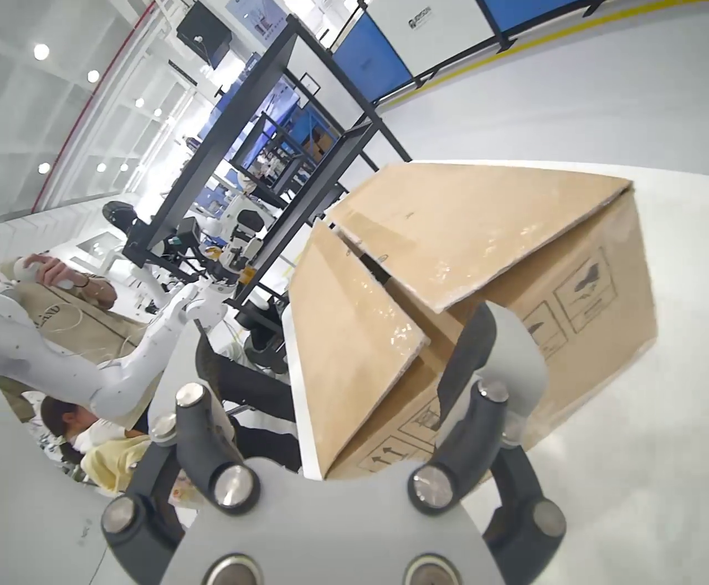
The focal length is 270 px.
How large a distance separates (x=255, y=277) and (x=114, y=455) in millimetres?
794

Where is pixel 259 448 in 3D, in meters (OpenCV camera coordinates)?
(-0.371, 0.666, 1.082)

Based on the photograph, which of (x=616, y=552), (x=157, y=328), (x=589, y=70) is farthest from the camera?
(x=589, y=70)

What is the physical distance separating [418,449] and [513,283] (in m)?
0.129

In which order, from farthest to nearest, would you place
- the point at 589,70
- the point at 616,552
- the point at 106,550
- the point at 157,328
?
the point at 589,70 > the point at 157,328 > the point at 106,550 > the point at 616,552

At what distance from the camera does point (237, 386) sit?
1.069 metres

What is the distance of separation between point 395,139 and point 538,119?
46.72 inches

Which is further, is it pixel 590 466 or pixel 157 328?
pixel 157 328

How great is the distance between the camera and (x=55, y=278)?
79.4 centimetres

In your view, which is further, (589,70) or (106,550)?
(589,70)

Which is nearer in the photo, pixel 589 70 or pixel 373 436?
pixel 373 436

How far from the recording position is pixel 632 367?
0.204 m

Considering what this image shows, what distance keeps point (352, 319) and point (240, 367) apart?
1.071 m

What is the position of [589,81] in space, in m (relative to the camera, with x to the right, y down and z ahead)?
(1.296, -1.113, 1.299)

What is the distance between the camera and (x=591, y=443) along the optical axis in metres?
0.198

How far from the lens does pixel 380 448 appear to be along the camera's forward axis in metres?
0.174

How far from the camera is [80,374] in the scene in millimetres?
531

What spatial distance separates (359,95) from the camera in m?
0.799

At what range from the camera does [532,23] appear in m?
1.853

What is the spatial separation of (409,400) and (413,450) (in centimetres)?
4.6

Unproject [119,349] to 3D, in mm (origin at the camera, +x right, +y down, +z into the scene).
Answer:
(-722, 196, 808)

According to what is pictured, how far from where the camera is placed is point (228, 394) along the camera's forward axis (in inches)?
41.89

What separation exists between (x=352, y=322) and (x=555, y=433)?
200 mm
